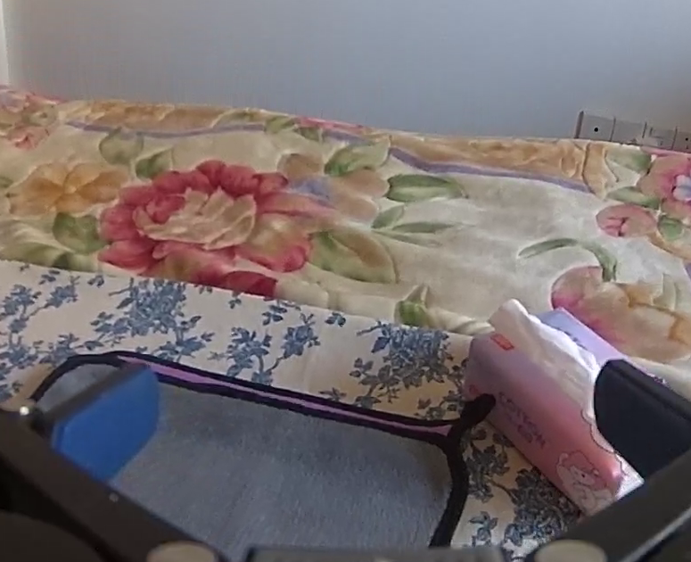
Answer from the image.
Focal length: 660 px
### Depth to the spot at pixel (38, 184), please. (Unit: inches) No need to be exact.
approximately 32 inches

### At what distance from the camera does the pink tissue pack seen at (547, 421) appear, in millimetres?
approximately 403 millimetres

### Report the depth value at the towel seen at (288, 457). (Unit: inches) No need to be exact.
approximately 17 inches

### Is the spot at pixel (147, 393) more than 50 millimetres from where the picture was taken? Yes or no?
yes

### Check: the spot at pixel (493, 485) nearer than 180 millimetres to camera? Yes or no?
no

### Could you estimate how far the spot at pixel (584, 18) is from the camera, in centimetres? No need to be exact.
approximately 146 centimetres

